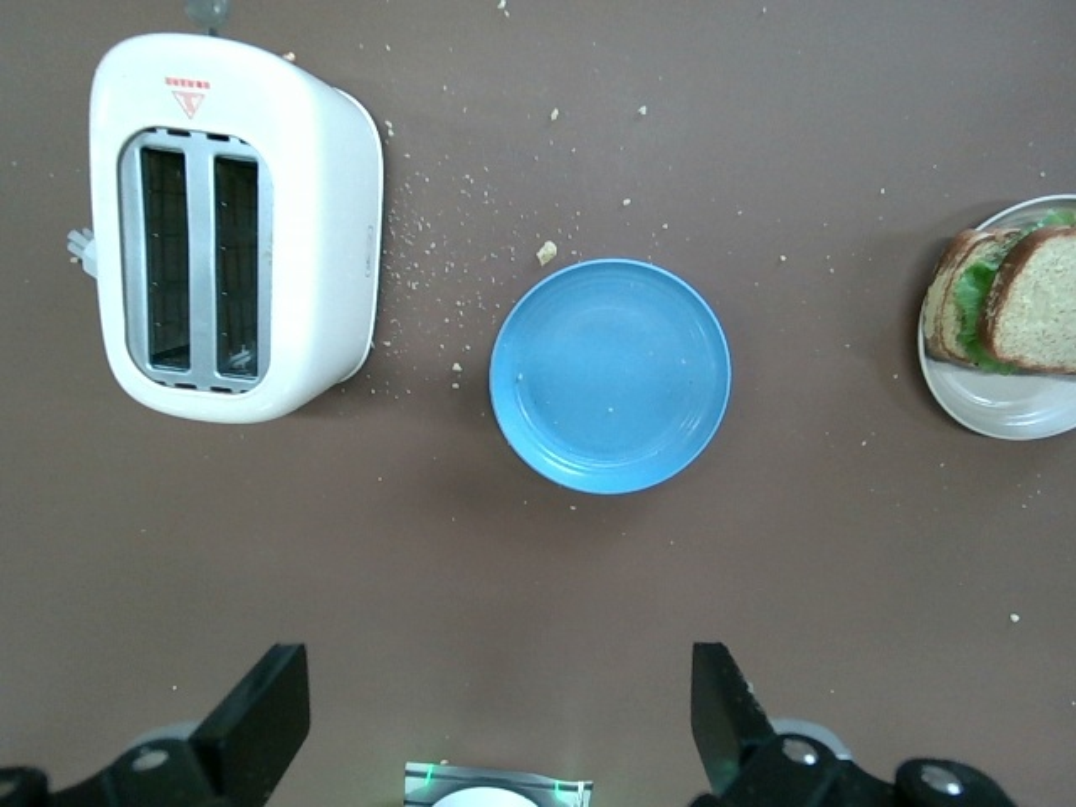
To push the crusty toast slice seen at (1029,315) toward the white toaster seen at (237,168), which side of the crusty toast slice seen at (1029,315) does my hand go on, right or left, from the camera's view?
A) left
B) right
B
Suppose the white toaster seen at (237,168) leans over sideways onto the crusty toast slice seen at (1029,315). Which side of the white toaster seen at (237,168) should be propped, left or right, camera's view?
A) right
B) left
A
